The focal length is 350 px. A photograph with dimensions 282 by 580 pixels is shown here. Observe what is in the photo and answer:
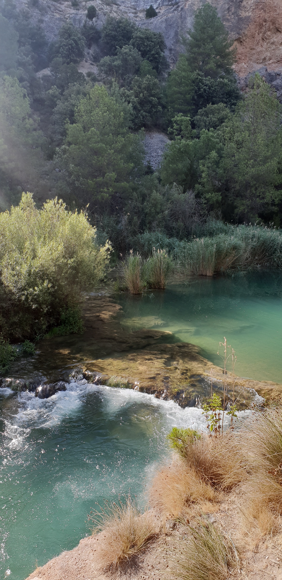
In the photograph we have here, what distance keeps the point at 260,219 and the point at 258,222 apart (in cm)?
27

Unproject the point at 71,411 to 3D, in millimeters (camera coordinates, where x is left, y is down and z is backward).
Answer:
(935, 1642, -4688)

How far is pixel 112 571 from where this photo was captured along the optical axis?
224 cm

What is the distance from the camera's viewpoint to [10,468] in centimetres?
357

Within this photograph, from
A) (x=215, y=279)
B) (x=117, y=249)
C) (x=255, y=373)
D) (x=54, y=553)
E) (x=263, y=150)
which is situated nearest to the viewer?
(x=54, y=553)

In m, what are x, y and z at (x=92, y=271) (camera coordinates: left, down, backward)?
(1.00, -0.39, -7.11)

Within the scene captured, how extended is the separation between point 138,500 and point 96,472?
0.62 m

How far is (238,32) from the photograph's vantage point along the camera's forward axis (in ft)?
116

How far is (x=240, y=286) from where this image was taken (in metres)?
11.9

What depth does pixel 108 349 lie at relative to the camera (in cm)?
635

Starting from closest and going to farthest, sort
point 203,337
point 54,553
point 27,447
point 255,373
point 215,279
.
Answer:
point 54,553, point 27,447, point 255,373, point 203,337, point 215,279

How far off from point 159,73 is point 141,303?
33.1 metres

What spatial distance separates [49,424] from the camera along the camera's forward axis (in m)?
4.38

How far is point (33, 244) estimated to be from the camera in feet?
20.9

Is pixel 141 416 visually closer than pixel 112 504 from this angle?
No

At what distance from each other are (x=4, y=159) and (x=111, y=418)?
18262 millimetres

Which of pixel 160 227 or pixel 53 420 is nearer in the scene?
pixel 53 420

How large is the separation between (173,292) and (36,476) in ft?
26.4

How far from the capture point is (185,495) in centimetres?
274

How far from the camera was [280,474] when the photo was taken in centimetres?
244

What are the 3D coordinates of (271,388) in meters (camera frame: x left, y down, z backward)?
(-1.82, 1.36, -4.83)

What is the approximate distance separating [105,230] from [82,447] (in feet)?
38.6

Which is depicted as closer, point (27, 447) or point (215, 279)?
point (27, 447)
